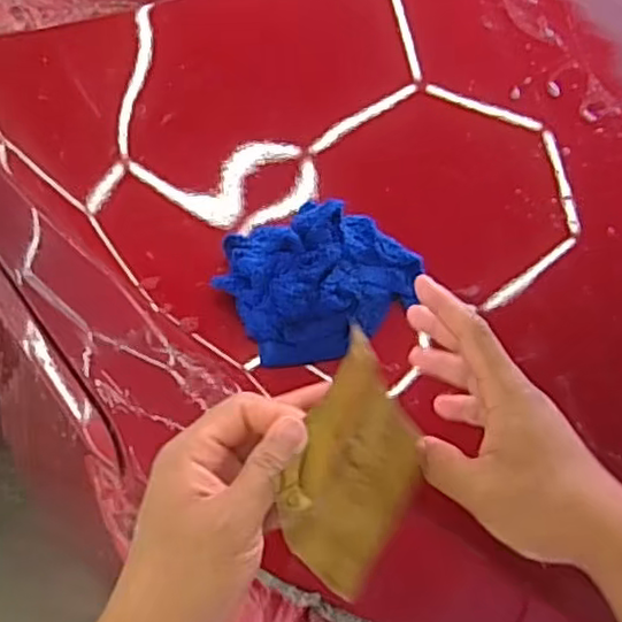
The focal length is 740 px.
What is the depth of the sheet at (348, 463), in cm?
43.3
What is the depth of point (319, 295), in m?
0.53
